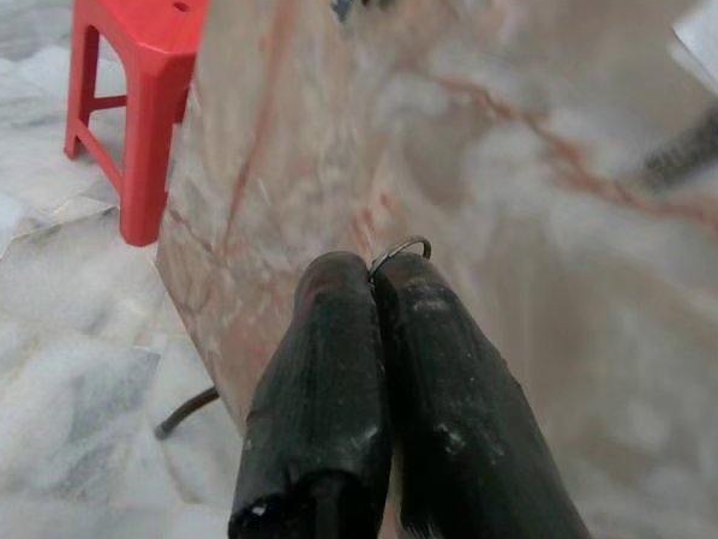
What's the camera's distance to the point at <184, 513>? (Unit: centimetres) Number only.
79.1
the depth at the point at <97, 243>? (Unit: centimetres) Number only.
100.0
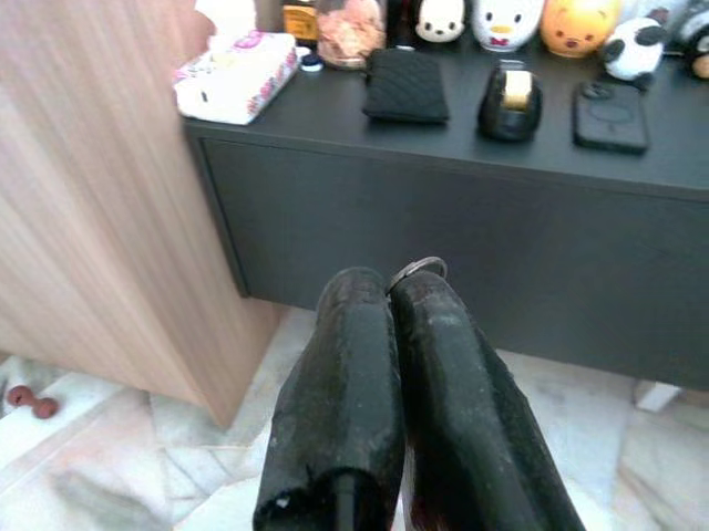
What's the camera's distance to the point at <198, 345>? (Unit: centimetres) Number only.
69.5
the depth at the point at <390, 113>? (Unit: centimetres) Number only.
53.1
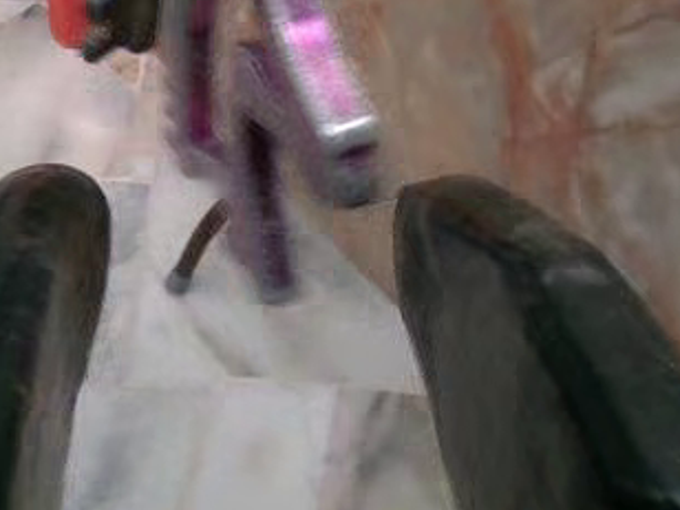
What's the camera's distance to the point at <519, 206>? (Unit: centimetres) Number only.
8.9
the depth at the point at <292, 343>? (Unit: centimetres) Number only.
95.3
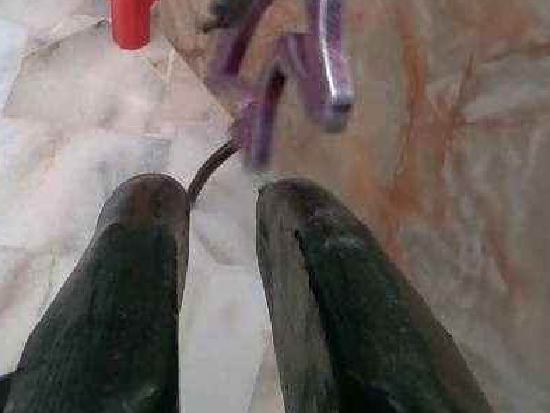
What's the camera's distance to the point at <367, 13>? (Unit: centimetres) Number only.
52.1
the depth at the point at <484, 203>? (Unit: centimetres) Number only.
51.1
